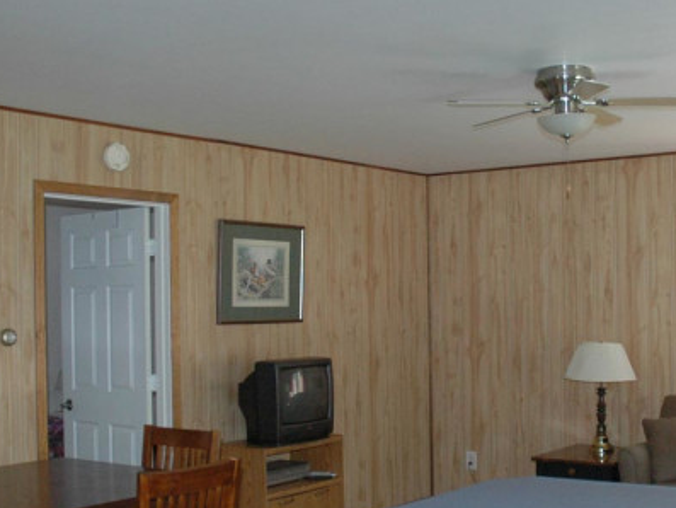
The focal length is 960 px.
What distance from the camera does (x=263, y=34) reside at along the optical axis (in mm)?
3327

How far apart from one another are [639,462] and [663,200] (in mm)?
1722

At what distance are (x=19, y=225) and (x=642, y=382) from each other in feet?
12.3

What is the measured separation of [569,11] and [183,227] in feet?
9.18

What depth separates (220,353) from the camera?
5409mm

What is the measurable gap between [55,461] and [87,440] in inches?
64.0

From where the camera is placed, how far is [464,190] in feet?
22.1

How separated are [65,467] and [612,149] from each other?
3.65 m

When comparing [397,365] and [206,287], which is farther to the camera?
[397,365]

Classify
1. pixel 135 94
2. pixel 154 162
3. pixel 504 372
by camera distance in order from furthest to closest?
pixel 504 372 → pixel 154 162 → pixel 135 94

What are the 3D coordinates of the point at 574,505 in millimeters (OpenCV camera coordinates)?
(419, 445, 1649)

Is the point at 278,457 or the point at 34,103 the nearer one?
the point at 34,103

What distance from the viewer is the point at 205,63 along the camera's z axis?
3730 millimetres

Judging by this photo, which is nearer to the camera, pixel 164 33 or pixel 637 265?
pixel 164 33

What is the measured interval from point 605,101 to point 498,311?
3.06 meters

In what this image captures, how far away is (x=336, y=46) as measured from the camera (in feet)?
11.4

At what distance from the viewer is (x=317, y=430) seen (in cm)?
543

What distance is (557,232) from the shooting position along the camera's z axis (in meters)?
6.29

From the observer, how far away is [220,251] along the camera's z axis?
5.41 m

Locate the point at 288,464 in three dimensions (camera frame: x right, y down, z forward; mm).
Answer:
(-276, 1188, 5404)

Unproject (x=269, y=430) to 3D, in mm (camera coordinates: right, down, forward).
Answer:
(-365, 955, 5201)

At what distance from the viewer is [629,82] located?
3970 mm

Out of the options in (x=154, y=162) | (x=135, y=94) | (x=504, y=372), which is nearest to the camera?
(x=135, y=94)
